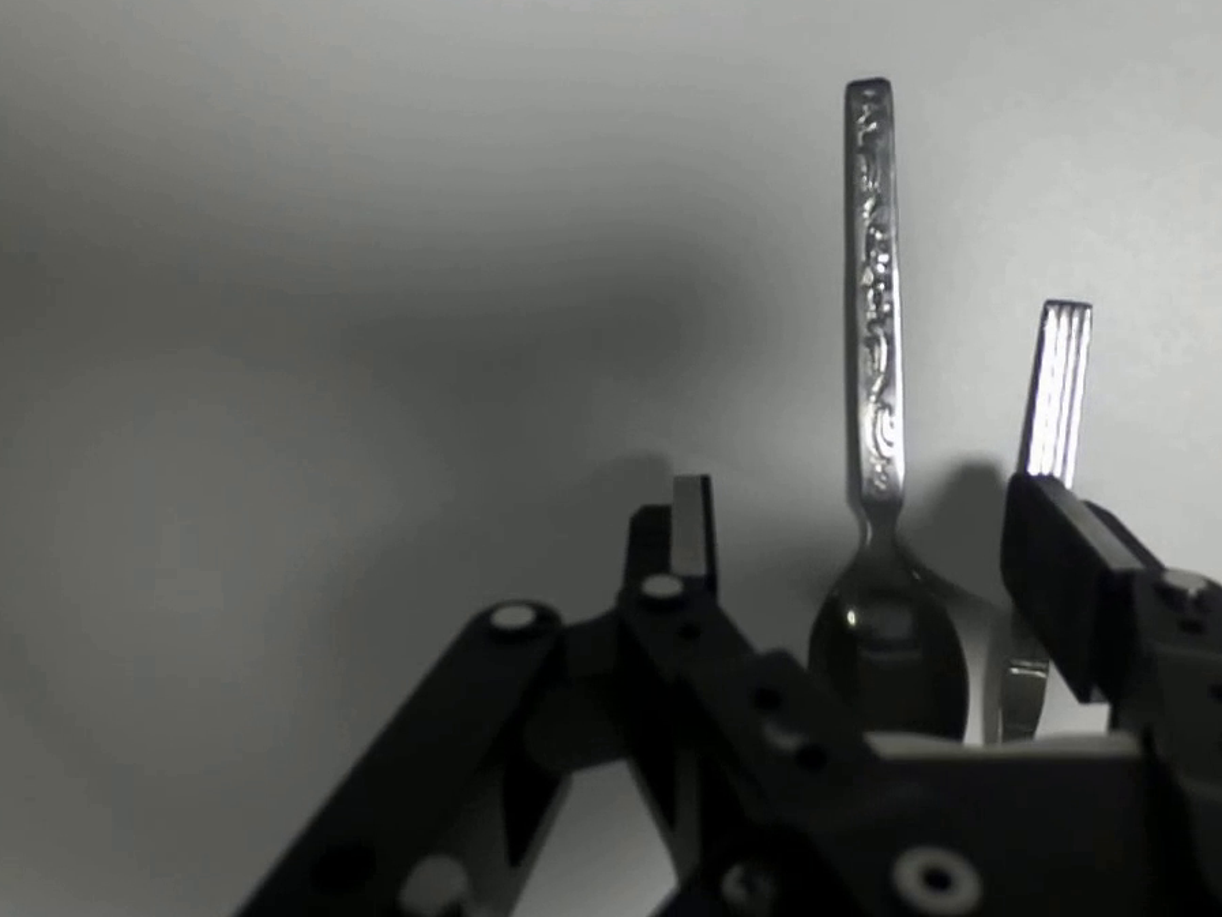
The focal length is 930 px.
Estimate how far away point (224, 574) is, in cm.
18.7
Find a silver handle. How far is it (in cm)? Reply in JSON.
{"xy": [872, 213], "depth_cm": 17.2}
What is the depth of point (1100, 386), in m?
0.173
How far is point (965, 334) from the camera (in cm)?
17.3
